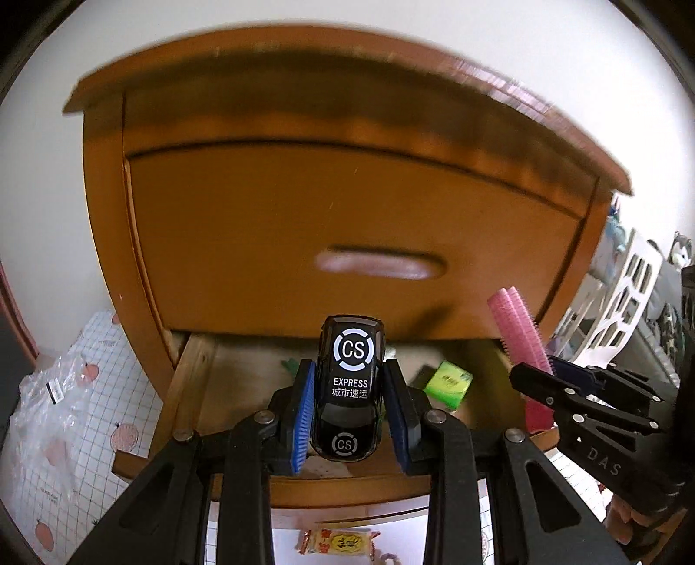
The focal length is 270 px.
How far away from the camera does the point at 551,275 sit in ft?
0.69

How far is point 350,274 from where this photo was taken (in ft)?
0.62

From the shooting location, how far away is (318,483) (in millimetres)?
122

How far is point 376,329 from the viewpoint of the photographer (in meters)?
0.12

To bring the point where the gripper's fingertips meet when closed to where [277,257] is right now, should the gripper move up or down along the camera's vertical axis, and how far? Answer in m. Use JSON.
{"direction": "up", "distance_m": 0.063}

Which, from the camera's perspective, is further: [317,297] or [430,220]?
[317,297]

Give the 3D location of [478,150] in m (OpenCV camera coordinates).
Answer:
(0.087, -0.097, 0.140)

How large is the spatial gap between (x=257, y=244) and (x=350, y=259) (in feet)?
0.21

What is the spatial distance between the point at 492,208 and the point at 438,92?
0.303 feet

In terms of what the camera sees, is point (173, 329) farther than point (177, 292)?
Yes

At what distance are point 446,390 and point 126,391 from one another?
1.918 ft

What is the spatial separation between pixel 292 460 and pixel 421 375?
0.29 metres

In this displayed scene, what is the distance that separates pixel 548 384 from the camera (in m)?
0.12

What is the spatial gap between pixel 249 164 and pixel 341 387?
132 mm

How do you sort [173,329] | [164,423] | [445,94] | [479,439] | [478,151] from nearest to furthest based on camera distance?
[479,439] → [445,94] → [478,151] → [164,423] → [173,329]

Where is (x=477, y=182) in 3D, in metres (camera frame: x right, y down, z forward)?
(0.090, -0.080, 0.155)

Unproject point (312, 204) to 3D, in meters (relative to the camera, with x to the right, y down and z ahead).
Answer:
(-0.021, -0.058, 0.157)

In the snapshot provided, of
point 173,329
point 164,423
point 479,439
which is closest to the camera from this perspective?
point 479,439

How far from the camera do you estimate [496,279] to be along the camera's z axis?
0.673 feet

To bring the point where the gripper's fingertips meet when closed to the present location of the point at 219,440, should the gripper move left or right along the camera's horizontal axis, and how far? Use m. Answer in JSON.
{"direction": "left", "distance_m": 0.041}

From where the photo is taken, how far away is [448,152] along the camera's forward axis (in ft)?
0.46

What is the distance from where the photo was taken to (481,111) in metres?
0.12

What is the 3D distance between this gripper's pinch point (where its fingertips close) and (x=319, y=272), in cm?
7.9

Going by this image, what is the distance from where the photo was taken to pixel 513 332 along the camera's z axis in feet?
0.52

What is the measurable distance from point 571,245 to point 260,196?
0.28 m

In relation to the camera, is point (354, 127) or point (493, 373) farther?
point (493, 373)

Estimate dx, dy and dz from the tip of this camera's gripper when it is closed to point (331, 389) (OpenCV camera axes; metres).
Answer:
(-0.006, 0.004, -0.021)
